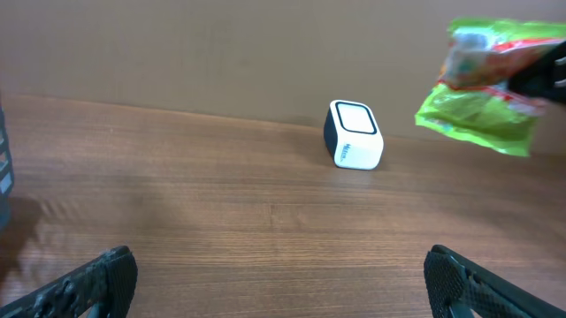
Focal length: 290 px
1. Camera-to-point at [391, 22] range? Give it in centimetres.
56.4 centimeters
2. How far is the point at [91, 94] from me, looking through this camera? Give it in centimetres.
56.1 centimeters
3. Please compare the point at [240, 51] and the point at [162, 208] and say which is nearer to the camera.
the point at [162, 208]
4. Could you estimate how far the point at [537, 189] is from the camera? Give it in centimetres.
60.7 centimeters
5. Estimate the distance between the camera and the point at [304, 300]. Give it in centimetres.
28.3 centimeters
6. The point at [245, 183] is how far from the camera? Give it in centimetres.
42.9 centimeters
